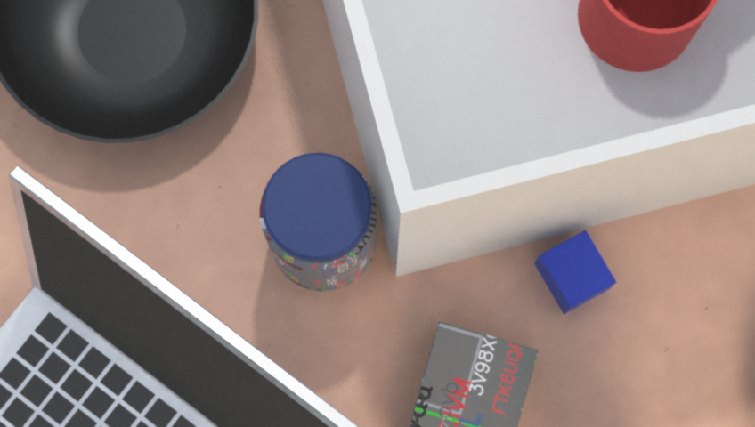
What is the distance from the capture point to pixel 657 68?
40.21 inches

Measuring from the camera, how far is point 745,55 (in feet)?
3.359

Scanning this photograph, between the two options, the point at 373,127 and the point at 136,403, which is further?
the point at 136,403

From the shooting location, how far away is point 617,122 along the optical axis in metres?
1.014

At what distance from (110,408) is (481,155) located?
12.04 inches

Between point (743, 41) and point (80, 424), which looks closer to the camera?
point (80, 424)

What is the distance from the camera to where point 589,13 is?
3.233ft

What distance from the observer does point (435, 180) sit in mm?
1006

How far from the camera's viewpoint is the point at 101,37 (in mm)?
1026

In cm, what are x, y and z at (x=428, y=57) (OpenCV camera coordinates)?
(3.6, -11.0, 102.4)

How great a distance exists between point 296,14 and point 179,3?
0.275ft

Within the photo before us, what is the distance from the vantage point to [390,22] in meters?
1.029

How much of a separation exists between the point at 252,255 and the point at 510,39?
238 mm

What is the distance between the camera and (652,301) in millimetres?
992

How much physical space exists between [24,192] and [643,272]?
424 millimetres

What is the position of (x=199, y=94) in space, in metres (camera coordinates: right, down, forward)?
(-0.123, -0.082, 1.001)

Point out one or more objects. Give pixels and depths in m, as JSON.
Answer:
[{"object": "block", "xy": [574, 271], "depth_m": 0.962}]
